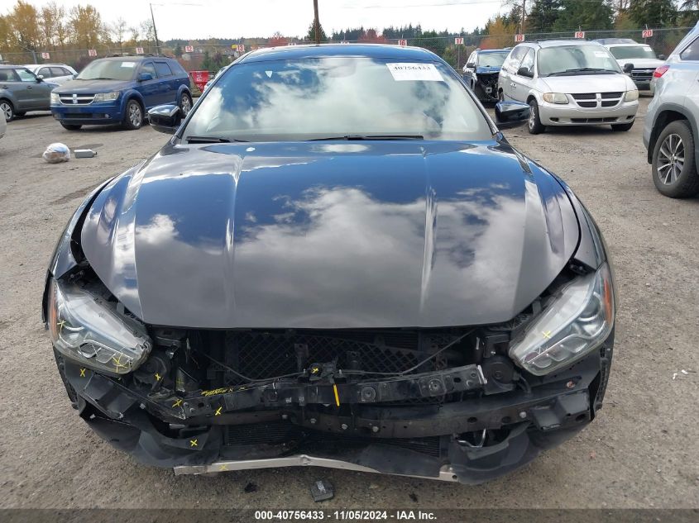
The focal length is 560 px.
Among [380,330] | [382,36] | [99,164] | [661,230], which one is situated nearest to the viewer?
[380,330]

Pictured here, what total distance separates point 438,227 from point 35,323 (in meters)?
2.87

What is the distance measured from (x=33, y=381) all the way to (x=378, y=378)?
6.91 ft

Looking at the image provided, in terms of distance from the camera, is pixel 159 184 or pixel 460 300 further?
pixel 159 184

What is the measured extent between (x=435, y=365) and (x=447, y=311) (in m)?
0.24

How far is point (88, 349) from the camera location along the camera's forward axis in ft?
6.21

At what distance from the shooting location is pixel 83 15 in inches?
2243

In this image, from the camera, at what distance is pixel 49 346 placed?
130 inches

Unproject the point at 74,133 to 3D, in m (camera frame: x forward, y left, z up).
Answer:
(13.05, 6.41, 2.98)

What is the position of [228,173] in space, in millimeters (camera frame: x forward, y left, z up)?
(2459, 530, 388)

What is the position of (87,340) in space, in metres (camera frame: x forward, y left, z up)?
(1.89, 0.88, -0.27)

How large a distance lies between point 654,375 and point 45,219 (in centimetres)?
586

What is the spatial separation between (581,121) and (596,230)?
849 centimetres

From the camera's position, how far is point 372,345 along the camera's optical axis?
6.36ft

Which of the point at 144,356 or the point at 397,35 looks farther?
the point at 397,35

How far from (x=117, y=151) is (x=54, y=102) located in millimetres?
3650

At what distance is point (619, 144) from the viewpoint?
929 centimetres

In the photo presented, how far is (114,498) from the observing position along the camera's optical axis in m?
2.17

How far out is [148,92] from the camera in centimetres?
1347

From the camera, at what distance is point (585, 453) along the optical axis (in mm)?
2367

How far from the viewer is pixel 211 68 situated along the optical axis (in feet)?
95.7

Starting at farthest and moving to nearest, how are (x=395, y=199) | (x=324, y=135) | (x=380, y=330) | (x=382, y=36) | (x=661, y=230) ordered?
(x=382, y=36) → (x=661, y=230) → (x=324, y=135) → (x=395, y=199) → (x=380, y=330)
